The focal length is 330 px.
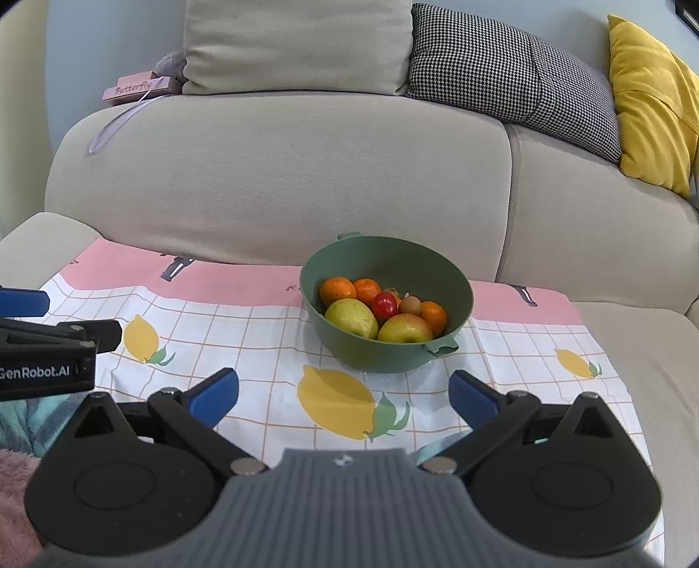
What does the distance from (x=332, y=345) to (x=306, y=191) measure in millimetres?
268

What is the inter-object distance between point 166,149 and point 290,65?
0.26 meters

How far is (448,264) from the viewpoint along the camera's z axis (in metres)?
0.40

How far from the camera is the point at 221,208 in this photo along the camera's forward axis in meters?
0.49

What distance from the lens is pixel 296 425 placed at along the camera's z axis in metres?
0.30

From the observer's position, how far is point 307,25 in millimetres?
404

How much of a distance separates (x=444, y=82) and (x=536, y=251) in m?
0.35

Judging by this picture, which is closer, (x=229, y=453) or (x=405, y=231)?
(x=229, y=453)

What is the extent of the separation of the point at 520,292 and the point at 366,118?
38.4 centimetres

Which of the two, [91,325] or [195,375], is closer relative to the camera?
[91,325]

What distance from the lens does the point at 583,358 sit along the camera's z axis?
38.7 centimetres

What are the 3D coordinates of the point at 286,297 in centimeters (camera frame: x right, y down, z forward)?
(-8.8, -0.4, 44.4)

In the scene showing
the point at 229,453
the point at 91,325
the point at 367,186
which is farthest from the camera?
the point at 367,186

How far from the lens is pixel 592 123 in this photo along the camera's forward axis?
0.45 metres

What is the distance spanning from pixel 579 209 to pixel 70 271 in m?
0.93

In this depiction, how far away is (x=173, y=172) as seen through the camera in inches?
18.55

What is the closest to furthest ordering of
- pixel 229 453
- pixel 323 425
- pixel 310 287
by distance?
pixel 229 453
pixel 323 425
pixel 310 287

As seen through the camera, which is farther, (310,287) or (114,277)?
(114,277)

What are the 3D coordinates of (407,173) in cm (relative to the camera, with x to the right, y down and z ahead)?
(8.9, -19.9, 48.4)

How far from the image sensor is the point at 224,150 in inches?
18.37

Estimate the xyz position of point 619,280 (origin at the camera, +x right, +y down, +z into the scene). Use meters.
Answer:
(0.599, -0.044, 0.552)

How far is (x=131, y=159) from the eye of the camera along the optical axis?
46.1 cm

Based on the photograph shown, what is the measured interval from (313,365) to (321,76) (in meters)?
0.46
